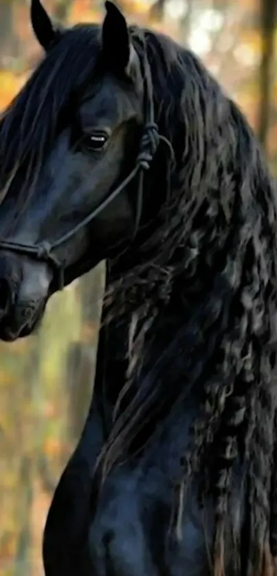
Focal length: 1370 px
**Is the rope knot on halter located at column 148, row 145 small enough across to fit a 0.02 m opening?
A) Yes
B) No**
B

